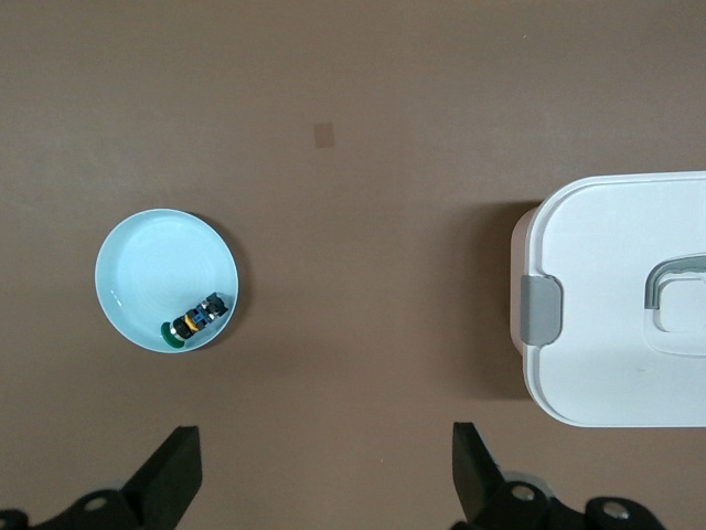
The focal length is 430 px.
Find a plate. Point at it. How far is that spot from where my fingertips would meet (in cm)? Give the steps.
Where the fingertips would meet: pixel (329, 431), depth ≈ 16.4 cm
Plate: pixel (162, 260), depth ≈ 55.4 cm
Ahead = object depth - fingertip depth = 55.4 - 16.4 = 39.0 cm
Right of the fingertips ≈ -24.2 cm
Down from the fingertips ≈ -7.5 cm
Distance = sqrt(ahead^2 + right^2 + down^2) = sqrt(39.0^2 + (-24.2)^2 + (-7.5)^2) = 46.5 cm
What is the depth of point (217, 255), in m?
0.549
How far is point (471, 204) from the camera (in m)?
0.533
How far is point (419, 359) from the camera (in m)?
0.561
